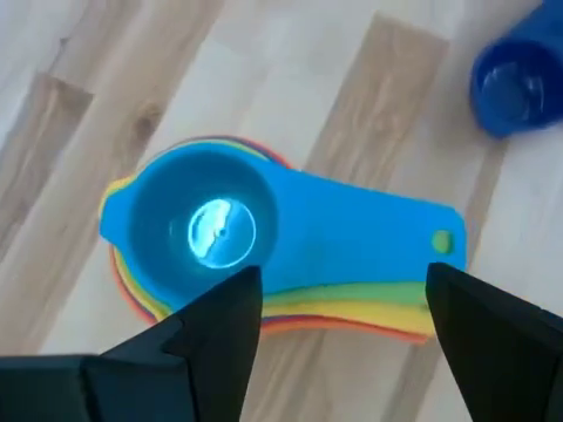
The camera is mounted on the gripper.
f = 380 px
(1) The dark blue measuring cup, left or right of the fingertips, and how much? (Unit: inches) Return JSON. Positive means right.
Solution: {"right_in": 4.6}
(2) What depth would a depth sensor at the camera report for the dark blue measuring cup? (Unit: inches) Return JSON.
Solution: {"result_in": 8.5}
